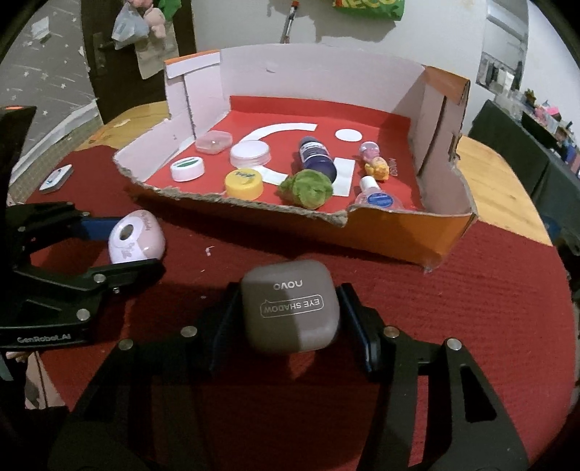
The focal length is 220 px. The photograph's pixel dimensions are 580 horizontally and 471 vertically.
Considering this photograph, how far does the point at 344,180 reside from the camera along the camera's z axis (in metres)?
0.186

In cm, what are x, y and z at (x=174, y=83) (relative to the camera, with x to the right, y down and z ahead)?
(-12.7, -16.6, 18.7)

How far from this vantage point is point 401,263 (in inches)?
5.35

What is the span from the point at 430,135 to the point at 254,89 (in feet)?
0.771

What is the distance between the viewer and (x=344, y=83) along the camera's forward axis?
23.0 cm

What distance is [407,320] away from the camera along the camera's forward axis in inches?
4.36

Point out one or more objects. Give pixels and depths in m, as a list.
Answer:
- taupe eye shadow case (290, 306): 0.100 m

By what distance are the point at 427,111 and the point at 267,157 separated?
18.3 cm

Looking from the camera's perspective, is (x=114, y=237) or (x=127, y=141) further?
(x=127, y=141)

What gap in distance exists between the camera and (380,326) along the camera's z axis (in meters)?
0.080

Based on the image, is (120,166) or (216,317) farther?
(120,166)

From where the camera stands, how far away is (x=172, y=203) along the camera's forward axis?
16.2 centimetres

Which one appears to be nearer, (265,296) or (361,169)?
(265,296)

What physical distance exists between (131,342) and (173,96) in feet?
0.804

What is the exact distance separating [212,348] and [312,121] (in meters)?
0.280

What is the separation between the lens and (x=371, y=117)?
0.812 feet

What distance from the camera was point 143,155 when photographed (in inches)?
7.29

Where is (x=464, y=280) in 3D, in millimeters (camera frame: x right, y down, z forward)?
(128, 36, 123)
